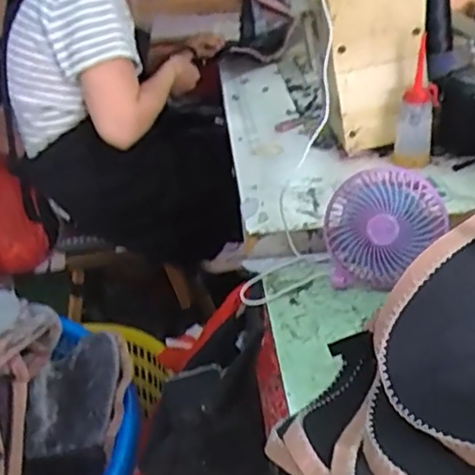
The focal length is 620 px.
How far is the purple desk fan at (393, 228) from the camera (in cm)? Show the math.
Endpoints: (323, 228), (448, 228)
Actual size ≈ 14.2 cm
Size in pixels = 448 − 323 = 125 px
Distance = focal length × actual size ÷ size in pixels = 620 × 14.2 ÷ 125 = 70.4 cm
